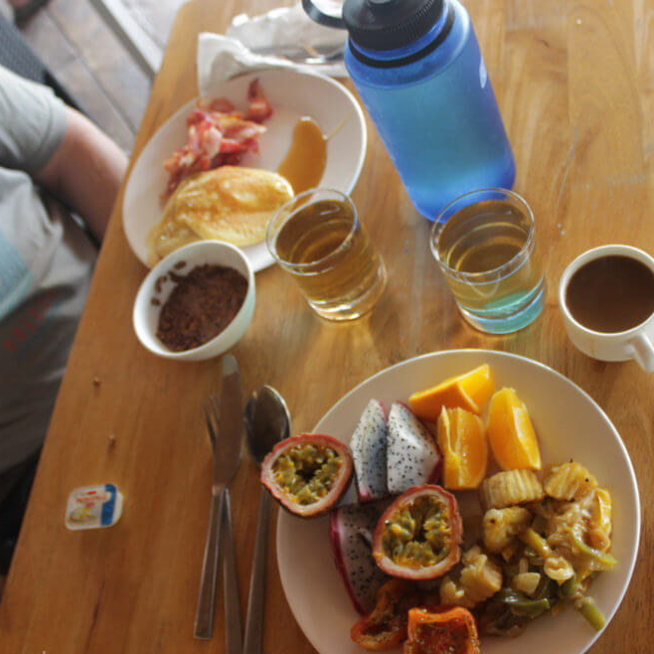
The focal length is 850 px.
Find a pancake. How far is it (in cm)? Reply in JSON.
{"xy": [219, 209], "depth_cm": 72.7}
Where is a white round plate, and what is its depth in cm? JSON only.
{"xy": [271, 145], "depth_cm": 77.9}
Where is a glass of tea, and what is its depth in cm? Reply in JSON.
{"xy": [490, 258], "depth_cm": 59.8}
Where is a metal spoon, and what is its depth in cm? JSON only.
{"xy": [260, 443], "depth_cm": 62.4}
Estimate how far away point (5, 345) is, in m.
0.830
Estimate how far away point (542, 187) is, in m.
0.653
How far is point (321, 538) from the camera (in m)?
0.568
